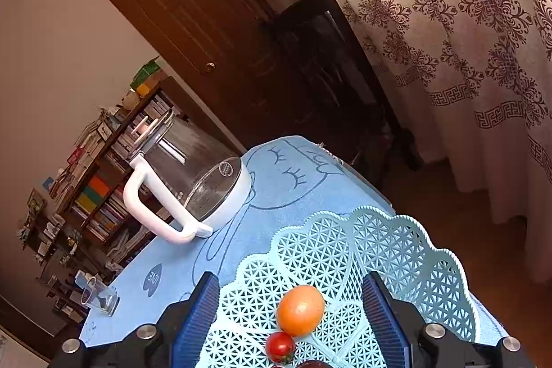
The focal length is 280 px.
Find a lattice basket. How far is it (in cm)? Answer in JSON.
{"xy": [332, 252], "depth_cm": 23.1}
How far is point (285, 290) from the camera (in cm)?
24.7
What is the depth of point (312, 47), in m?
1.034
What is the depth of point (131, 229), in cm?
226.9
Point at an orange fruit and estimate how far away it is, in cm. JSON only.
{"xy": [300, 311], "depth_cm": 20.4}
